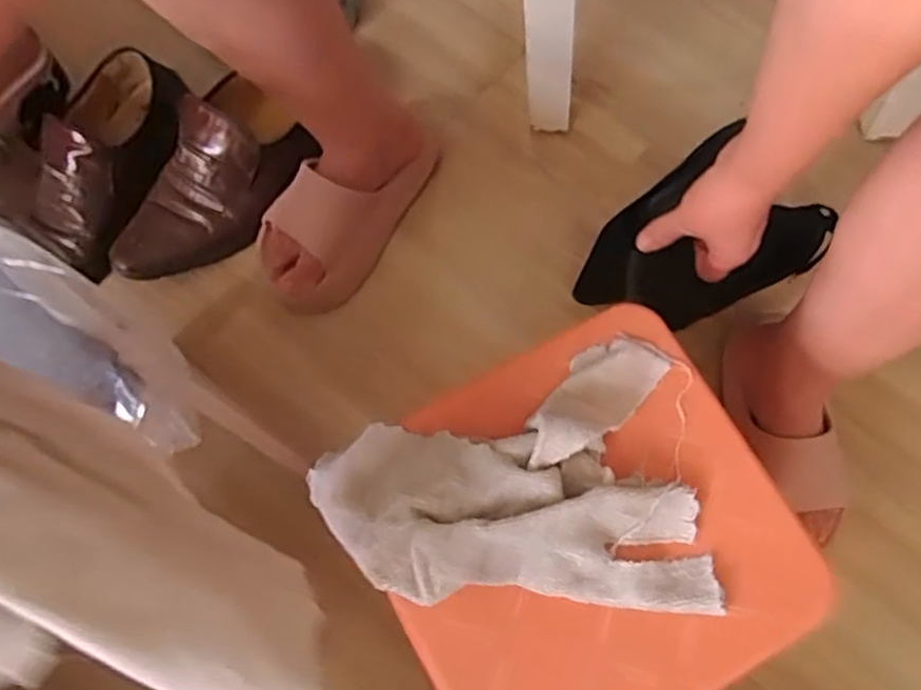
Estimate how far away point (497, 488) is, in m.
0.37
